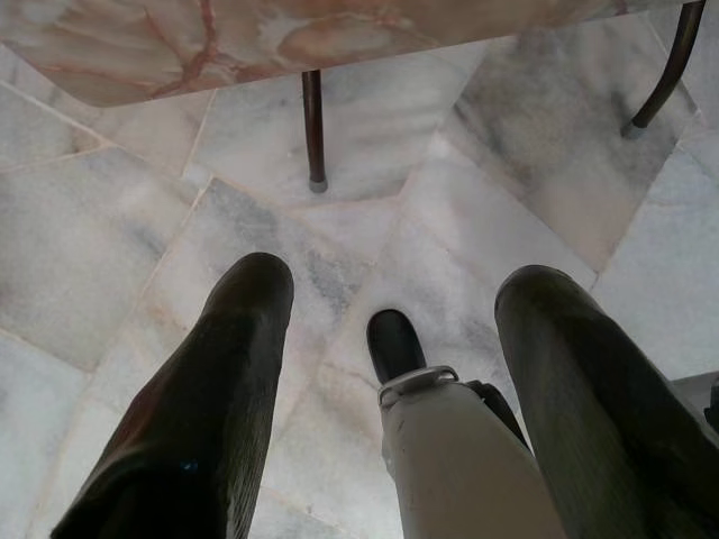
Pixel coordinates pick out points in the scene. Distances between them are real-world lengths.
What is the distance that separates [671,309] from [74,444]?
890 mm

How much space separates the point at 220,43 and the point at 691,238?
695mm

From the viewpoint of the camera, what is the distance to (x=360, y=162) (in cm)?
66.9

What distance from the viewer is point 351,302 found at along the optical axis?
65.8 centimetres

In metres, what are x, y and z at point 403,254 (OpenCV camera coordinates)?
(0.060, -0.021, 0.663)

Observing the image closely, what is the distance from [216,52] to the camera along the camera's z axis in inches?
14.13

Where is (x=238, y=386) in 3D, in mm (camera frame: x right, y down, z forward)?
(-17, 16, 62)

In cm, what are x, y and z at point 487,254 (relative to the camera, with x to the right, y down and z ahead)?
(18.2, -2.1, 66.6)

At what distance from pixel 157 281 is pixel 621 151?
2.338 ft

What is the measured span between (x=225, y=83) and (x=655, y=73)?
0.643 m

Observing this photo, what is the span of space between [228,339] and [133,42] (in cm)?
34.5

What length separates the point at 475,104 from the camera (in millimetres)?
677

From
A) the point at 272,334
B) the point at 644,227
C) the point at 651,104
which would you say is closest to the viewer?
the point at 272,334

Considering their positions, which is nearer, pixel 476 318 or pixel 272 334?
pixel 272 334

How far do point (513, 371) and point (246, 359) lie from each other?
0.059 meters

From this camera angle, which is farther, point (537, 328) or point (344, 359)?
point (344, 359)

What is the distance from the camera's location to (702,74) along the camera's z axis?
0.683 meters

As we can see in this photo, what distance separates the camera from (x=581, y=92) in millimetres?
680

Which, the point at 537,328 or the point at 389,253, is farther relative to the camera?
the point at 389,253

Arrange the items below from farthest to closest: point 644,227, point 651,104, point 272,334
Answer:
1. point 644,227
2. point 651,104
3. point 272,334

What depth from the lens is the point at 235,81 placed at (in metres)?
0.404

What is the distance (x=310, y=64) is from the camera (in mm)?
400

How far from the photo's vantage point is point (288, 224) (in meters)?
0.663
